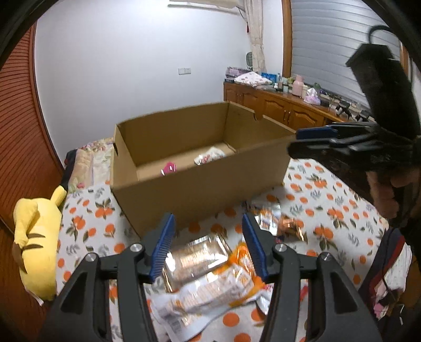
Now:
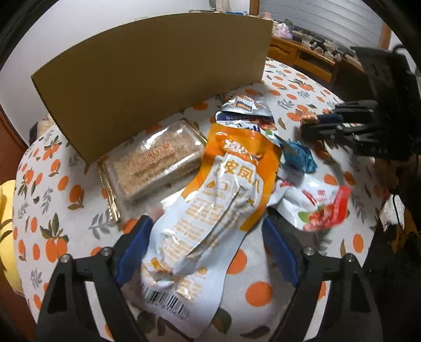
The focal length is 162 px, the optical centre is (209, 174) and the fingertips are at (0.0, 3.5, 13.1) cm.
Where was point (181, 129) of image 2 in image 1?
[215, 240]
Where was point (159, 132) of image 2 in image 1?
[200, 238]
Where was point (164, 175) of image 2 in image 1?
[201, 272]
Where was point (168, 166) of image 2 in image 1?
[204, 265]
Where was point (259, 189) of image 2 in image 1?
[248, 290]
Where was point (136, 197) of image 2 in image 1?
[183, 280]
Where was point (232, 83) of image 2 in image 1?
[257, 191]
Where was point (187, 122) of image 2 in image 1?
[219, 233]
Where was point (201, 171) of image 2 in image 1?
[222, 268]
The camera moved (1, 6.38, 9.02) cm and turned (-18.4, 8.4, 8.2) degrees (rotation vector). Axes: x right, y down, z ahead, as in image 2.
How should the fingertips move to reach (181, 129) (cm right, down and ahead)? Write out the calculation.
Same point in image 1: (215, 240)
Lens distortion: too large to triangulate
Depth ≈ 14.6 cm
Right of the camera = (x - centre x) * depth / focal length = (181 - 209) * 14.6 / 162 = -2.5 cm
Down from the camera = (y - centre y) * depth / focal length = (129 - 174) * 14.6 / 162 = -4.1 cm
Offset = (right, down, depth) - fingertips = (-2.5, -4.1, 14.6) - (0.0, 3.5, 13.1) = (-2.5, -7.6, 1.5) cm
Would the fingertips close on that exact spot? no
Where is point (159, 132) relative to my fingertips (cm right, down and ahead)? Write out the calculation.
Same point in image 1: (200, 238)
Lens distortion: too large to triangulate
Depth ≈ 14.4 cm
Right of the camera ≈ -4.7 cm
Down from the camera ≈ -4.0 cm
Offset = (right, down, depth) - fingertips = (-4.7, -4.0, 14.4) - (0.0, 3.5, 13.1) = (-4.7, -7.5, 1.3) cm
Would the fingertips close on that exact spot? no
